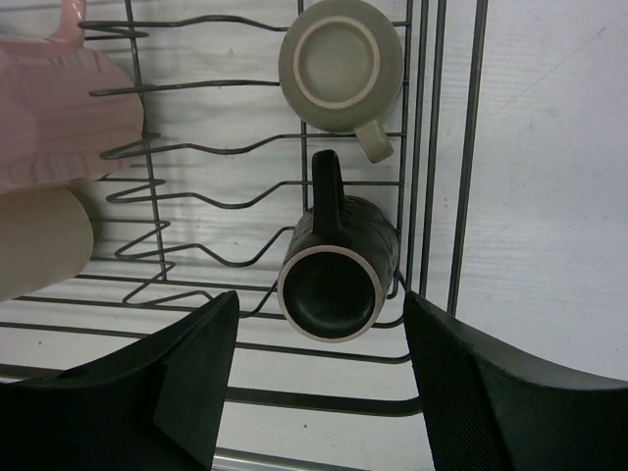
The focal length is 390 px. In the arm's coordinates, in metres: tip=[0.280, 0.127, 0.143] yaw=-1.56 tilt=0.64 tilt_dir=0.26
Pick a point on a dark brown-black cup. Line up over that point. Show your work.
Dark brown-black cup: at (337, 274)
Going straight down, the gripper lands at: (330, 264)
Offset right in the image ≈ 0.003 m
Offset up in the image ≈ -0.004 m
Image right, in the arm's axes = (cos(yaw), sin(yaw)) = (cos(-1.56), sin(-1.56)) = (0.011, -1.000)
Image up, in the arm's axes = (-sin(yaw), cos(yaw)) = (1.000, 0.011)
Move = offset right × image right + offset up × image up = 0.003 × (0.011, -1.000) + (-0.004) × (1.000, 0.011) = (-0.004, -0.003) m
New position = tip + move = (0.280, 0.127) + (-0.004, -0.003) = (0.276, 0.124) m
Length of the move = √((-0.004)² + (-0.003)²) = 0.005 m
Already lined up (within 0.02 m)? 0.005 < 0.02, so yes
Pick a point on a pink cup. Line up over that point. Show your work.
Pink cup: at (57, 128)
Going straight down, the gripper lands at: (330, 264)
Offset right in the image ≈ -0.140 m
Offset up in the image ≈ 0.062 m
Image right, in the arm's axes = (cos(yaw), sin(yaw)) = (cos(-1.56), sin(-1.56)) = (0.011, -1.000)
Image up, in the arm's axes = (-sin(yaw), cos(yaw)) = (1.000, 0.011)
Move = offset right × image right + offset up × image up = -0.140 × (0.011, -1.000) + 0.062 × (1.000, 0.011) = (0.060, 0.141) m
New position = tip + move = (0.280, 0.127) + (0.060, 0.141) = (0.340, 0.268) m
Length of the move = √(0.060² + 0.141²) = 0.153 m
Already lined up (within 0.02 m)? 0.153 ≥ 0.02, so no
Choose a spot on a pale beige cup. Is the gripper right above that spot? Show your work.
Pale beige cup: at (340, 54)
Going straight down, the gripper lands at: (330, 264)
Offset right in the image ≈ 0.000 m
Offset up in the image ≈ 0.093 m
Image right, in the arm's axes = (cos(yaw), sin(yaw)) = (cos(-1.56), sin(-1.56)) = (0.011, -1.000)
Image up, in the arm's axes = (-sin(yaw), cos(yaw)) = (1.000, 0.011)
Move = offset right × image right + offset up × image up = 0.000 × (0.011, -1.000) + 0.093 × (1.000, 0.011) = (0.093, 0.001) m
New position = tip + move = (0.280, 0.127) + (0.093, 0.001) = (0.373, 0.128) m
Length of the move = √(0.093² + 0.001²) = 0.093 m
Lined up (within 0.02 m)? 0.093 ≥ 0.02, so no
